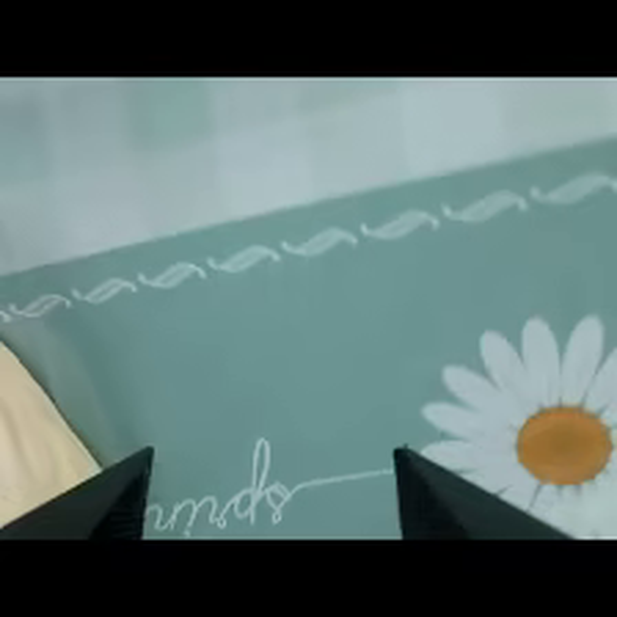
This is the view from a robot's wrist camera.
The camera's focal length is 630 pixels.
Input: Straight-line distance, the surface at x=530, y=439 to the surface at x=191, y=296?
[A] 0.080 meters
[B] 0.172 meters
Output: B
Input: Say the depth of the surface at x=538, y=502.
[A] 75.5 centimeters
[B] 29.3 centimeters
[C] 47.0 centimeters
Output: B
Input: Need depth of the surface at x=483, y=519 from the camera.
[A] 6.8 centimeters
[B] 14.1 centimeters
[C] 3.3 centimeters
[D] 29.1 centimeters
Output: B
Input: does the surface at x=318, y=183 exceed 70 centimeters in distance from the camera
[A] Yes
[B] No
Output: B
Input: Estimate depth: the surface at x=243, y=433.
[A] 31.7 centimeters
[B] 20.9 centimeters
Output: A
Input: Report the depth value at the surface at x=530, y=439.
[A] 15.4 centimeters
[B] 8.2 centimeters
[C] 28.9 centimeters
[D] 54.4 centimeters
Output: C
